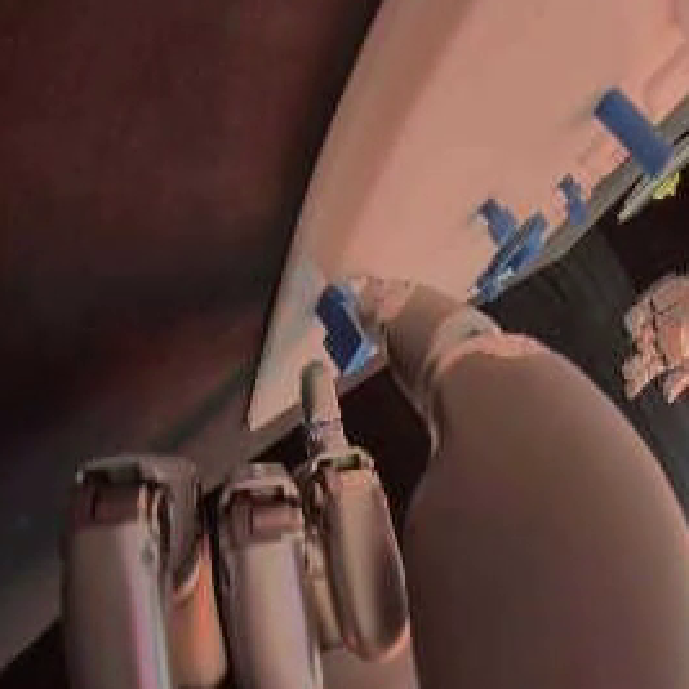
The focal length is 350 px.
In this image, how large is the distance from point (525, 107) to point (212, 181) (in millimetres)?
92

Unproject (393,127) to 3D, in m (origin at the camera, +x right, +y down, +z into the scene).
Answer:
(0.010, -0.041, 0.077)

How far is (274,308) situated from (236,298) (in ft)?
0.06

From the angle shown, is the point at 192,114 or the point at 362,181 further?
the point at 362,181

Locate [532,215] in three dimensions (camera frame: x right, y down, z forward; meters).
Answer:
(0.148, -0.091, 0.254)

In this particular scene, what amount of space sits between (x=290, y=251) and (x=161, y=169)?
5.2cm

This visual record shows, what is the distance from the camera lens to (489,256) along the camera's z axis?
26.5 centimetres

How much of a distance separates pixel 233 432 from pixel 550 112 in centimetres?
19.7

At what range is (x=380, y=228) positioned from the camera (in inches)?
4.06

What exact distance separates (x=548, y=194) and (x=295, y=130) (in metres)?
0.23

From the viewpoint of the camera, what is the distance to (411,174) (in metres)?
0.09

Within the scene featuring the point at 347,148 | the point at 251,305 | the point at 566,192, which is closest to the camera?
the point at 347,148

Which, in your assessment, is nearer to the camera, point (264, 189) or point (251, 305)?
point (264, 189)

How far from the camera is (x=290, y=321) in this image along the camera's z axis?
138 millimetres

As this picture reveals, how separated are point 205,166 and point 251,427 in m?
0.14

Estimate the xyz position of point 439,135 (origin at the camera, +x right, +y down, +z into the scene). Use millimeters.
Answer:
(23, -44, 84)

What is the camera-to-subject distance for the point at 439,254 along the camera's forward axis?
15.6 centimetres

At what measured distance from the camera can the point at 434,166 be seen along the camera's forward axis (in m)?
0.09

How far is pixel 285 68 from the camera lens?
0.07m

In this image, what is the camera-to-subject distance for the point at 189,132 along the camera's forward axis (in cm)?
6.7

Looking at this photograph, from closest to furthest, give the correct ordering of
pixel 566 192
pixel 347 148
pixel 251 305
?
pixel 347 148 < pixel 251 305 < pixel 566 192

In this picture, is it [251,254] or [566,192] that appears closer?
[251,254]

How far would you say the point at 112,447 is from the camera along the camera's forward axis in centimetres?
11.6
